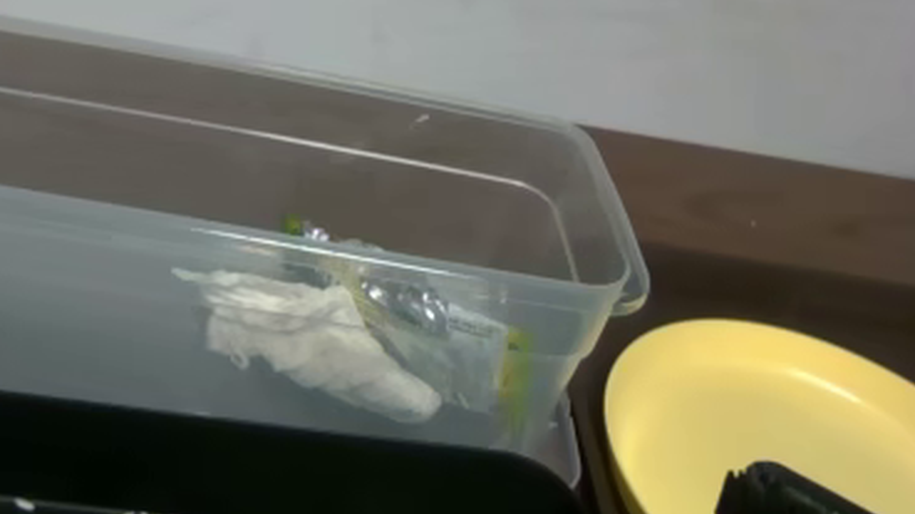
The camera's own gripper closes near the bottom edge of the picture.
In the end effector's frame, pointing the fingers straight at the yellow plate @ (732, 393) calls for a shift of 17 cm to the right and 16 cm down.
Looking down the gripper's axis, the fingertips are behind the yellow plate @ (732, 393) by 23 cm.
